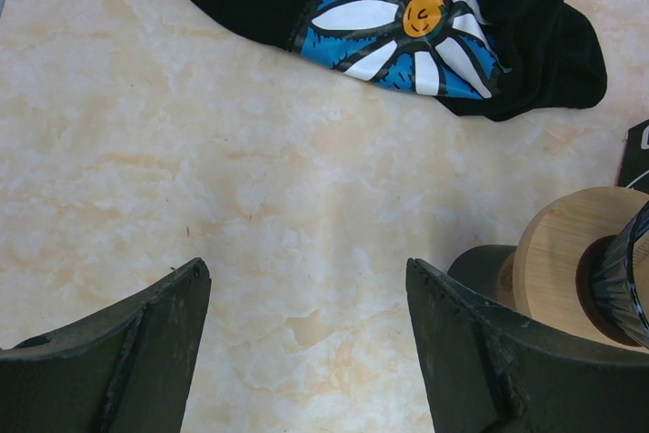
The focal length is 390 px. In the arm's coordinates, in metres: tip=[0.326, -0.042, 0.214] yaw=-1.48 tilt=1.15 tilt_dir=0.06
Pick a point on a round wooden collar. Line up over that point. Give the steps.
Round wooden collar: at (588, 216)
Spot straight below the gripper: (293, 304)
Offset right in the picture ≈ 0.164 m
Offset up in the picture ≈ 0.040 m
Picture right, in the arm's axes = (cos(yaw), sin(yaw)) = (cos(-1.48), sin(-1.48)) = (0.091, -0.996)
Picture up, in the arm's axes = (-sin(yaw), cos(yaw)) = (0.996, 0.091)
Move = offset right × picture right + offset up × picture up = 0.164 × (0.091, -0.996) + 0.040 × (0.996, 0.091) = (0.055, -0.160) m
Target = tip + move = (0.326, -0.042) + (0.055, -0.160) = (0.381, -0.202) m
Length of the move = √(0.055² + (-0.160)²) = 0.169 m
Lined up before the move (within 0.02 m)? 0.169 ≥ 0.02, so no
